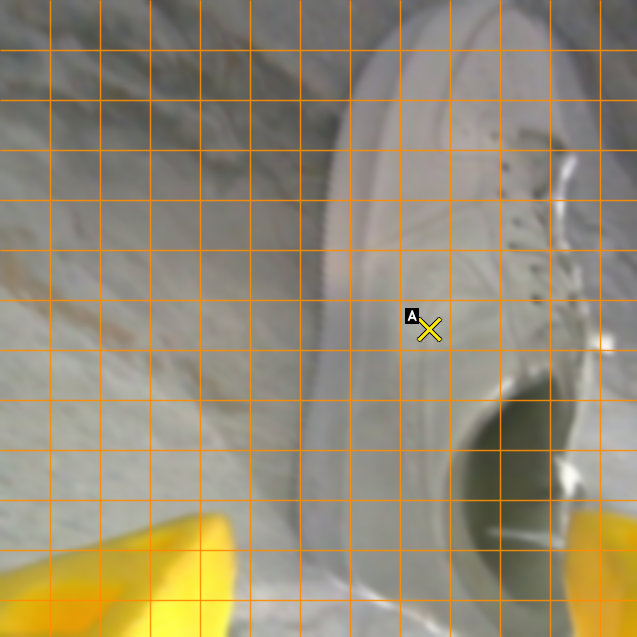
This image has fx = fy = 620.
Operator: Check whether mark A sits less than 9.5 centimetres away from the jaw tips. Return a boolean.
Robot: false
